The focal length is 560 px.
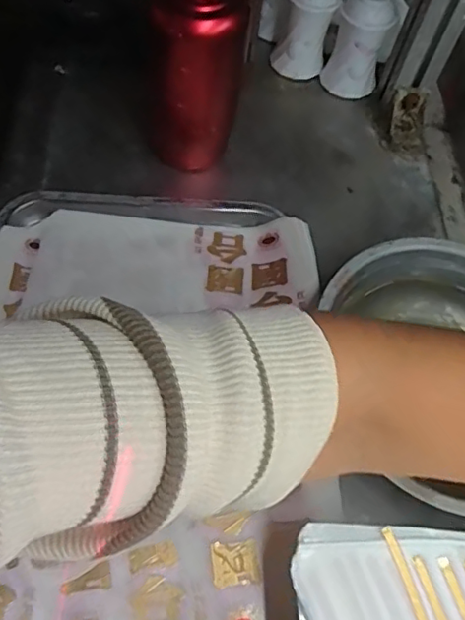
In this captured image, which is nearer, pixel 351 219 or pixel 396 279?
pixel 396 279

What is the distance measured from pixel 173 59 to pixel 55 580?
379 millimetres

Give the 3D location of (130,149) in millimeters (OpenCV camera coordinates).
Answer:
(-101, -159, 538)

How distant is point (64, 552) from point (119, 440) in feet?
0.226

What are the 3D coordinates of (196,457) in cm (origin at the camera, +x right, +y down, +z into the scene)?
(-1.3, 5.1, 19.8)

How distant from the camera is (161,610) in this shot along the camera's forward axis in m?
0.362

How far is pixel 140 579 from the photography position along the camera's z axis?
1.208 feet

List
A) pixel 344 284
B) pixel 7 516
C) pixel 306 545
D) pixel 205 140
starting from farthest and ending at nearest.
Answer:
pixel 205 140, pixel 344 284, pixel 306 545, pixel 7 516

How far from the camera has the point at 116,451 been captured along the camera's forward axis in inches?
7.25

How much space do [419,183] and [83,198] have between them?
0.329m

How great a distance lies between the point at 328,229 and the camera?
0.534 m

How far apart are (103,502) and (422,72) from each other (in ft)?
1.684

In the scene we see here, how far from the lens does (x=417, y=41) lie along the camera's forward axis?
0.515 metres

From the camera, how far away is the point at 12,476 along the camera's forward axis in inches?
6.39

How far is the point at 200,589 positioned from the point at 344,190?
14.49 inches

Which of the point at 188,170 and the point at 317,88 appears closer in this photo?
the point at 188,170

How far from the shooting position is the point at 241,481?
0.716 feet

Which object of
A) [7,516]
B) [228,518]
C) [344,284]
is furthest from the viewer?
[344,284]

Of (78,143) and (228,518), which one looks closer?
(228,518)

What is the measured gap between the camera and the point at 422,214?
0.550 meters

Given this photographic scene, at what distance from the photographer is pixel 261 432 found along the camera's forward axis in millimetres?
215

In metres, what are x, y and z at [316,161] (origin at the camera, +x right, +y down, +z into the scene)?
(0.085, -0.151, 0.566)

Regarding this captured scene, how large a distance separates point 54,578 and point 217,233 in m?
0.288
